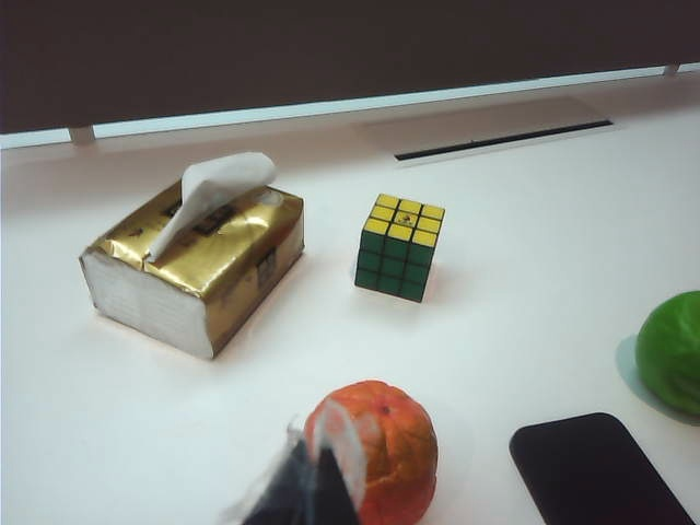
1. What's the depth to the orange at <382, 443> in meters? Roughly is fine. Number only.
0.23
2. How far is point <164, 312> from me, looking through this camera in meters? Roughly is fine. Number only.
0.32
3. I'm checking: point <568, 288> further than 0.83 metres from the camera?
nope
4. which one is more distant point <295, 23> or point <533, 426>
point <295, 23>
